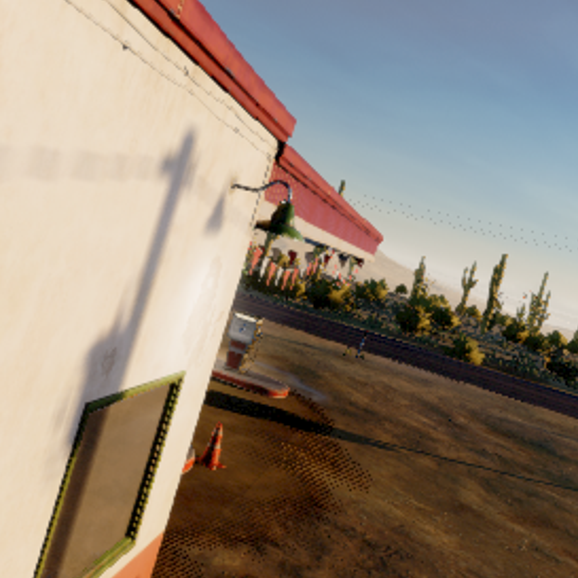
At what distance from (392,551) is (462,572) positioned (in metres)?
1.05

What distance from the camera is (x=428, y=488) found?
1398 centimetres

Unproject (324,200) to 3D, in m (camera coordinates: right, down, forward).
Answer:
(0.49, -1.31, 9.61)

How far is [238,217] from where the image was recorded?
6.10 m

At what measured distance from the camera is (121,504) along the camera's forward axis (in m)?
5.66

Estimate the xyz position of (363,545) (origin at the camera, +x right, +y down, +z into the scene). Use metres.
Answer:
(1.03, 3.61, 10.21)

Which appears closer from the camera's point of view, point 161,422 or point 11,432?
point 11,432

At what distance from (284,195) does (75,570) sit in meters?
4.26

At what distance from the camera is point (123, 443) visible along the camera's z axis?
527 cm

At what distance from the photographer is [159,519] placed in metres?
6.67

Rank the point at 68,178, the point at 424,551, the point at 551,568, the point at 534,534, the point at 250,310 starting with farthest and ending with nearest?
the point at 250,310 → the point at 534,534 → the point at 551,568 → the point at 424,551 → the point at 68,178

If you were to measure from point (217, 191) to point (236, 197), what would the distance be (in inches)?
20.9

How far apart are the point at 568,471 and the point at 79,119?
1830 centimetres

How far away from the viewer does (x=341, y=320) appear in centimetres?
3929

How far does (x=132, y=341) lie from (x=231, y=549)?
5.04m

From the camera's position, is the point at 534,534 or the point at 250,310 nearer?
the point at 534,534

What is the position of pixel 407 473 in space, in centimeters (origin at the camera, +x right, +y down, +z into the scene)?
(239, 370, 1455)

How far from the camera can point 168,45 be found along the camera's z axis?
3.79 meters

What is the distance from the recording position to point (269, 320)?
2888 centimetres

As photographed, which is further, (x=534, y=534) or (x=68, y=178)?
(x=534, y=534)

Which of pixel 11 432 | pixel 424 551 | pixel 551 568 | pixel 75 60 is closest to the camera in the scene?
pixel 75 60

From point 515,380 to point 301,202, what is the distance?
28.0 metres

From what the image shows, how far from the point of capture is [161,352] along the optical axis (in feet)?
17.4
